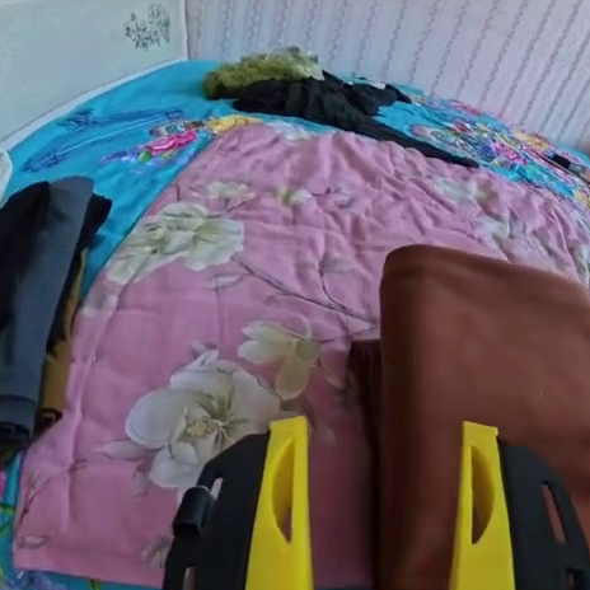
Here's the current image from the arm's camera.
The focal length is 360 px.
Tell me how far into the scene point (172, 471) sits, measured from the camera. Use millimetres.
232 millimetres
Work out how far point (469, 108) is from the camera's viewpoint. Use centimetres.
166.2 centimetres
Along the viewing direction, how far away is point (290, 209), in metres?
0.520 metres
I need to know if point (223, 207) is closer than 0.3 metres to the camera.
No
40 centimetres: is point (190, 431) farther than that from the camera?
No
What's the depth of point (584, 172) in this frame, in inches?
49.3 inches
